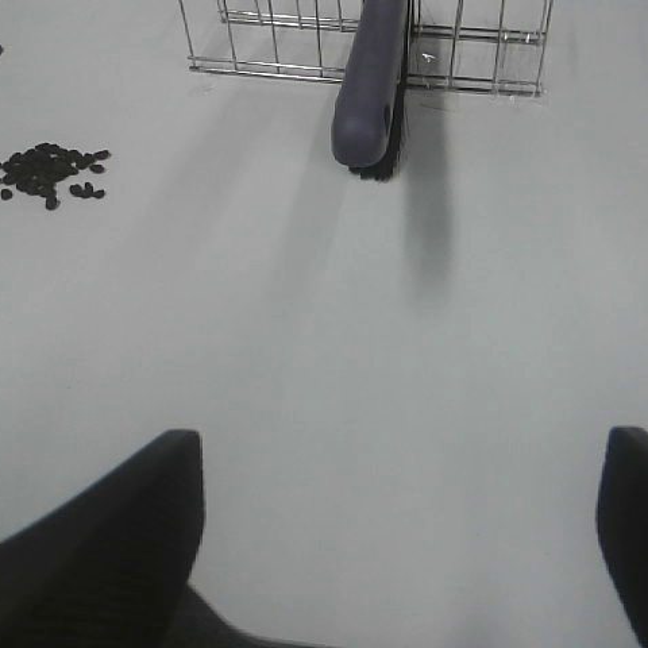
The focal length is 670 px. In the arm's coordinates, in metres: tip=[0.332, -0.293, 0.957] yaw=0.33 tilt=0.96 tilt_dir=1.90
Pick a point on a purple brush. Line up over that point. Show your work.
Purple brush: at (370, 81)
Spot straight below the gripper: below the picture
Offset right in the picture: about -0.011 m
Offset up in the picture: about 0.246 m
Picture right, in the arm's axes = (cos(yaw), sin(yaw)) = (cos(0.33), sin(0.33)) = (0.946, 0.324)
Picture up, in the arm's axes = (-sin(yaw), cos(yaw)) = (-0.324, 0.946)
Move = offset right * picture right + offset up * picture up = -0.011 * (0.946, 0.324) + 0.246 * (-0.324, 0.946) = (-0.090, 0.229) m
Target = tip + move = (0.332, -0.293) + (-0.090, 0.229) = (0.242, -0.064) m
Distance to move = sqrt((-0.090)^2 + 0.229^2) = 0.246 m
Lined up before the move (within 0.02 m)? 0.246 >= 0.02, so no
